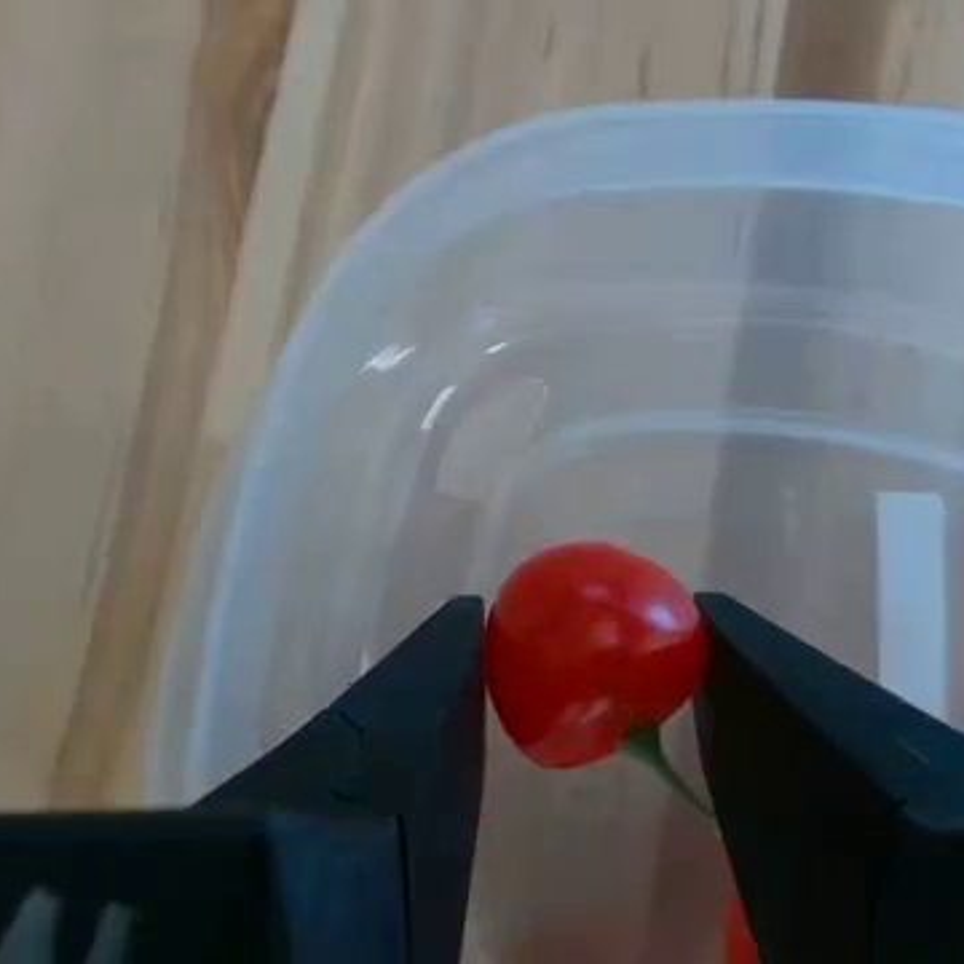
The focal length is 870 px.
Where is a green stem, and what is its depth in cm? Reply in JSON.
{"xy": [641, 745], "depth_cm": 10.2}
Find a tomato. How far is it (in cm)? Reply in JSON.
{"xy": [593, 633], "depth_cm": 9.5}
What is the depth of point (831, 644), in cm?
14.9
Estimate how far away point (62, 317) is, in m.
0.142
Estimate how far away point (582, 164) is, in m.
0.153
